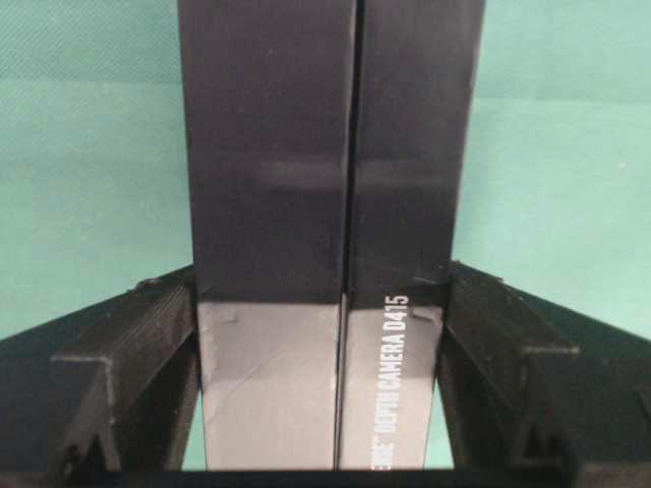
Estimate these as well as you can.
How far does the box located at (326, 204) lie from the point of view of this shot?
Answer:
Somewhere near 4.9 inches.
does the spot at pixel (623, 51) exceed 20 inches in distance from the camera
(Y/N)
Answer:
N
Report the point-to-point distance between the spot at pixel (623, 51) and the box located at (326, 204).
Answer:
About 6.3 inches apart.
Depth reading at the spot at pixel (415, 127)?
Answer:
Around 4.7 inches.
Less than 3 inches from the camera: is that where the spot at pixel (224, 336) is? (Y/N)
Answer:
N
